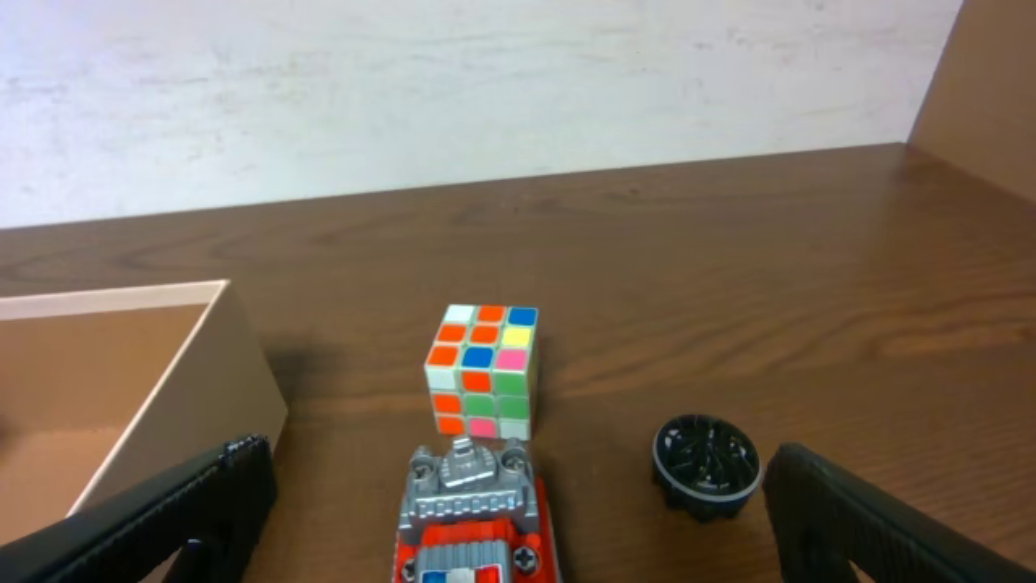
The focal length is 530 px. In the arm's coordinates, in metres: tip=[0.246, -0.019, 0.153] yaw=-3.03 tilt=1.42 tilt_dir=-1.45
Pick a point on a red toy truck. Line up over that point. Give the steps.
Red toy truck: pixel (478, 519)
Going straight down, the gripper lands: below the picture
Offset right in the picture ≈ -0.024 m
Offset up in the picture ≈ 0.057 m
Picture right, in the arm's axes = (cos(yaw), sin(yaw)) = (cos(-3.03), sin(-3.03)) = (-0.994, -0.111)
Picture up, in the arm's axes = (-sin(yaw), cos(yaw)) = (0.111, -0.994)
Move = offset right · picture right + offset up · picture up = -0.024 · (-0.994, -0.111) + 0.057 · (0.111, -0.994) = (0.030, -0.054) m
Goal = tip + move = (0.246, -0.019) + (0.030, -0.054) = (0.276, -0.073) m
Length of the move = √(0.030² + (-0.054)²) = 0.062 m
Lined up before the move (within 0.02 m)? 0.062 ≥ 0.02, so no
